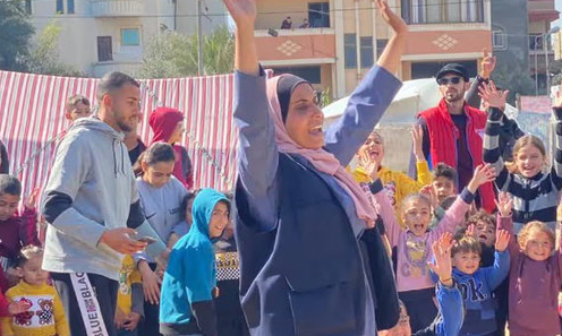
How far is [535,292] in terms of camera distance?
7.42m

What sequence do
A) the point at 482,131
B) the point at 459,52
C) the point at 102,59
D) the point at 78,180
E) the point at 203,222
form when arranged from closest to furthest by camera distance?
the point at 78,180
the point at 203,222
the point at 482,131
the point at 459,52
the point at 102,59

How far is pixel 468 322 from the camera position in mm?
7364

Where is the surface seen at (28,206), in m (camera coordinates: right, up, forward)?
(-1.81, -0.28, 8.09)

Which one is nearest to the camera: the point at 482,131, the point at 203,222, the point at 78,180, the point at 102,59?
the point at 78,180

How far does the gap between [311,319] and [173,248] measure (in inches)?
141

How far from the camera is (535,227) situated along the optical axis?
7.42 meters

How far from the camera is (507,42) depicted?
52546 millimetres

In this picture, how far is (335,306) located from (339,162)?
2.09 feet

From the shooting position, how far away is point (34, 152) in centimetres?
1316

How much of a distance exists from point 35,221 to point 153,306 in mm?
1083

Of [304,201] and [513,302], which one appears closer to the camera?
[304,201]

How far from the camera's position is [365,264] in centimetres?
405

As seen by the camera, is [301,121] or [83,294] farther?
[83,294]

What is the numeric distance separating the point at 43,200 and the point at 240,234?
1.77 meters

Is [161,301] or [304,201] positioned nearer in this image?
[304,201]

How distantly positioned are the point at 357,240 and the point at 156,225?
4108 millimetres

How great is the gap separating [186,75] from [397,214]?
35.6 metres

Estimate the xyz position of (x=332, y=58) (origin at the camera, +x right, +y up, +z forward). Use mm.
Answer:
(2009, 4283, 43646)

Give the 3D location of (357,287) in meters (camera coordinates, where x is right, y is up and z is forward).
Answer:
(0.26, -0.41, 3.88)

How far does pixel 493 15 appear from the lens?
53.3 meters

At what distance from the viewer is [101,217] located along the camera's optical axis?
5.50 meters

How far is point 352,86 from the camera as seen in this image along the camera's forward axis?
1735 inches
